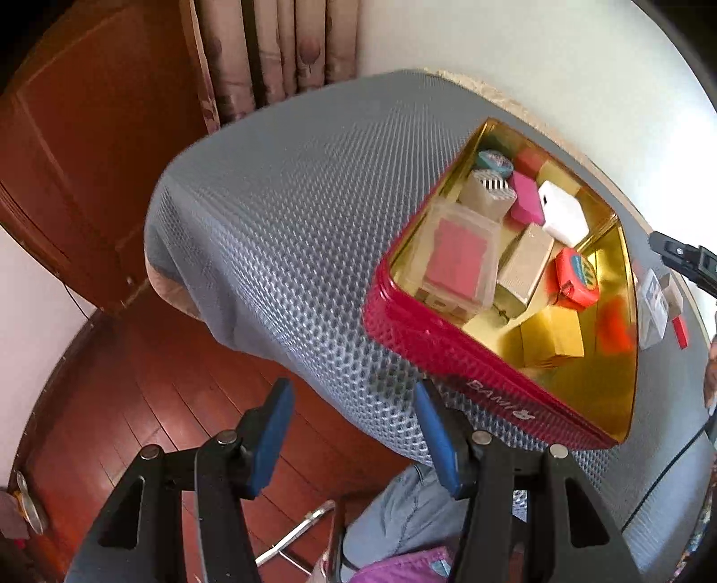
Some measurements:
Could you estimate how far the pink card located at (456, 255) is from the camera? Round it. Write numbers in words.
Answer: sixteen centimetres
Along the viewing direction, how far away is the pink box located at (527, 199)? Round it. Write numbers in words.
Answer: twenty centimetres
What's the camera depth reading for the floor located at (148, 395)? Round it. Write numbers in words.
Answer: sixty-five centimetres
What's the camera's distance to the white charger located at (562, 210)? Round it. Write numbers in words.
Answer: nineteen centimetres
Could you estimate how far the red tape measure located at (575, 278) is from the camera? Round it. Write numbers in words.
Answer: seventeen centimetres
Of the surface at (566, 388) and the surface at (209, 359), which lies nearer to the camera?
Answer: the surface at (566, 388)
